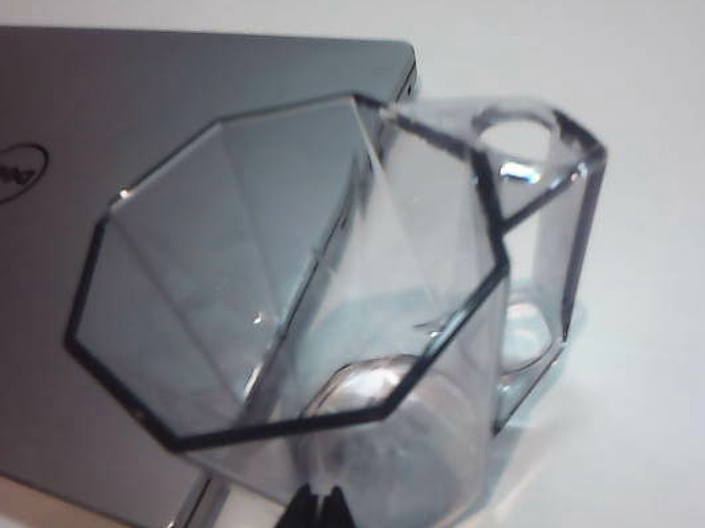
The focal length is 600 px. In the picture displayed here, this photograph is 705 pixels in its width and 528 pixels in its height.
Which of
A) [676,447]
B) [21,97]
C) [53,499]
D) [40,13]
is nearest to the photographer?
[676,447]

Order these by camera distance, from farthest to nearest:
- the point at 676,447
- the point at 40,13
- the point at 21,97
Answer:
the point at 40,13, the point at 21,97, the point at 676,447

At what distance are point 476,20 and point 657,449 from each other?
234mm

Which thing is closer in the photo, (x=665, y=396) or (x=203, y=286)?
(x=665, y=396)

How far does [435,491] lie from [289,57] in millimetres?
212

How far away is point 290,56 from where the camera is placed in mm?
295

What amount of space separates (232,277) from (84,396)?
0.201 ft

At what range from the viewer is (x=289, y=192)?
9.38 inches

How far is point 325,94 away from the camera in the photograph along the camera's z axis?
271 millimetres

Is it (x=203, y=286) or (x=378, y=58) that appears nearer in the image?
(x=203, y=286)

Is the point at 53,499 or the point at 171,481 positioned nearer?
the point at 171,481

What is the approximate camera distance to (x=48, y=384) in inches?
8.14

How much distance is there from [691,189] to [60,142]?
27.3 centimetres

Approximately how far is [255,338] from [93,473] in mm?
62

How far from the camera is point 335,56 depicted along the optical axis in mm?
287

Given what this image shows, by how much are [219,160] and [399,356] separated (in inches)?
4.65

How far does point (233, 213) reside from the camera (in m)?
0.24

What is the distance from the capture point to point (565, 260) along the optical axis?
21.4cm

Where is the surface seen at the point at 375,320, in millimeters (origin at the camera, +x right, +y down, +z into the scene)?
(8, 20, 213)

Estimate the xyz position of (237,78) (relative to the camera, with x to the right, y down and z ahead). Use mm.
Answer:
(-55, -89, 294)

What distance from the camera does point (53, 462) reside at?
188 millimetres

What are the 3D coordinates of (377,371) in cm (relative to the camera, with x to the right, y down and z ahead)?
(0.8, 3.6, 20.0)

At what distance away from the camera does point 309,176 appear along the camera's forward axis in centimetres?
24.1
